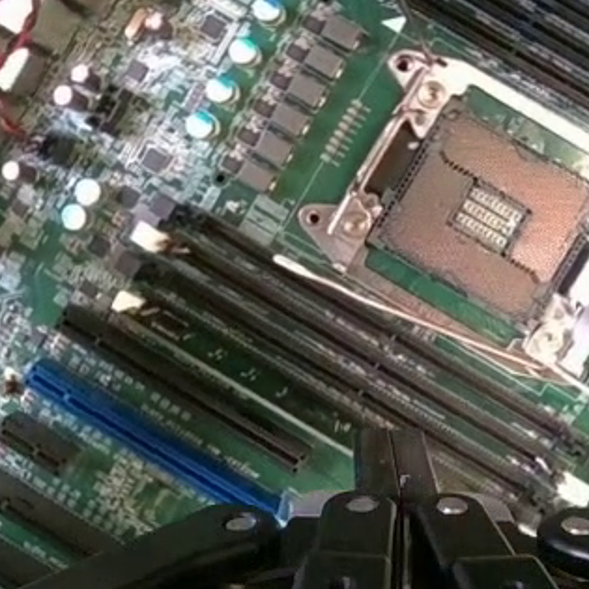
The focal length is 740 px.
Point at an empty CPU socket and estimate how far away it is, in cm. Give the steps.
Position in the image: (487, 202)
Opposite edges: (408, 170), (570, 263)
Apparent size = √((570 - 408)² + (263 - 170)²) = 187 px
Actual size ≈ 5.8 cm
Depth = focal length × actual size / apparent size = 740 × 5.8 / 187 = 23.0 cm
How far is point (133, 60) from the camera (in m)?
0.237
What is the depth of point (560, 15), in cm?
22.8
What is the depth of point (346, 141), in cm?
23.4
